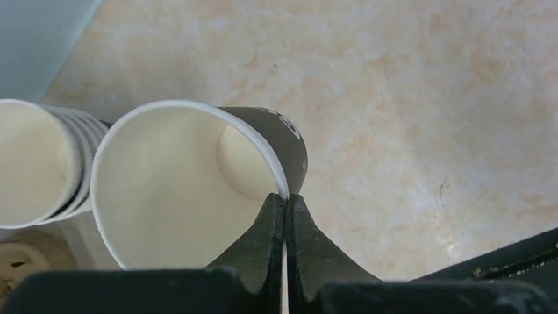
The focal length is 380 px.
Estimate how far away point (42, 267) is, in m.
0.36
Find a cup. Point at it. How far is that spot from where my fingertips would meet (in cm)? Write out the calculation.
Where the fingertips would meet: at (286, 204), depth: about 14.9 cm
Cup: at (2, 163), depth: about 27.6 cm
Ahead = object depth - fingertip depth = 27.6 - 14.9 = 12.7 cm
Right of the fingertips: about -20.9 cm
Down from the fingertips: about -1.3 cm
Total distance = sqrt(ahead^2 + right^2 + down^2) = sqrt(12.7^2 + (-20.9)^2 + (-1.3)^2) = 24.5 cm
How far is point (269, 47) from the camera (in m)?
0.43
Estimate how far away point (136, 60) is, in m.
0.43
